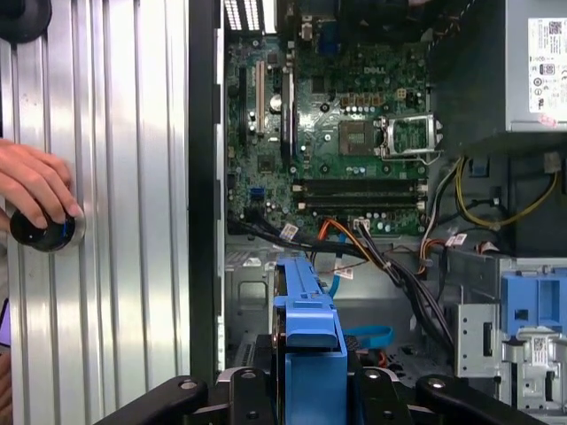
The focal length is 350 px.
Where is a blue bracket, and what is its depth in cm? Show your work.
Position in the image: (315, 351)
Edge pixels: (286, 343), (343, 338)
Size in pixels = √((343 − 286)² + (343 − 338)²) = 57 px
Real size ≈ 2.1 cm
Depth = focal length × real size ÷ size in pixels = 350 × 2.1 ÷ 57 = 12.9 cm
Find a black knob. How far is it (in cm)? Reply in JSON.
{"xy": [50, 239], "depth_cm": 40.5}
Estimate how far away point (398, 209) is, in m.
0.424
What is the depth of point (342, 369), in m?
0.119
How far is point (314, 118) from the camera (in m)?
0.427
